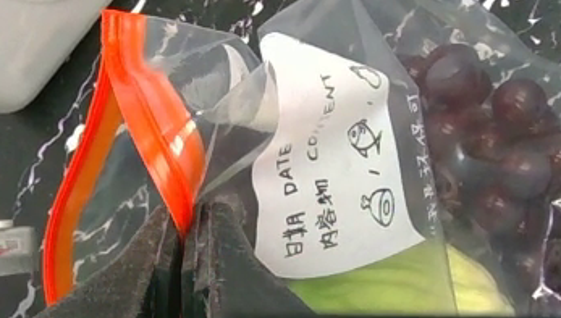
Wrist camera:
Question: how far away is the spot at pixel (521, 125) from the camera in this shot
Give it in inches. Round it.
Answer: 13 in.

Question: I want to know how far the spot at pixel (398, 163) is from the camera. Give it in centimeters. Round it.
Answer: 17 cm.

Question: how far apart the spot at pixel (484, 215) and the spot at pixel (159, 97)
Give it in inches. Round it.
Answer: 8 in.

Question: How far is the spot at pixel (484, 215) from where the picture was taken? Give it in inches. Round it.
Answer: 12 in.

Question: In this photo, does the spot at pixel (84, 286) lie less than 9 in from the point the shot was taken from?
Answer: Yes.

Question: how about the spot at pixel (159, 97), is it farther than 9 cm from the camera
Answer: Yes.

